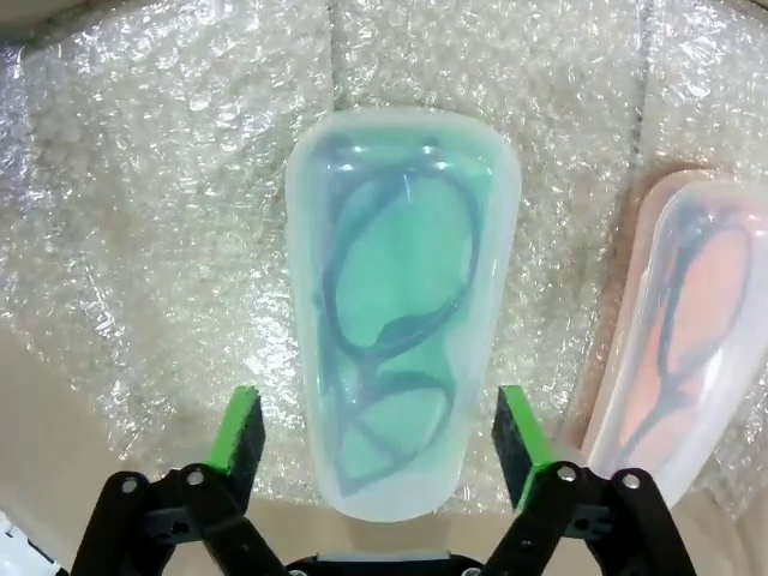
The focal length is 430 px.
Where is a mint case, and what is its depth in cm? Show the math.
Location: (402, 312)
Edges: (295, 315), (497, 315)
Size in the image = 497 − 295 = 202 px
Physical size ≈ 7.2 cm
Distance = focal length × physical size / size in the image = 430 × 7.2 / 202 = 15.3 cm
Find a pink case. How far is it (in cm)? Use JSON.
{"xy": [678, 325], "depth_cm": 12.3}
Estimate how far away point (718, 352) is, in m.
0.127
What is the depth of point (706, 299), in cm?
11.8
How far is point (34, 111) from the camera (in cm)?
11.5
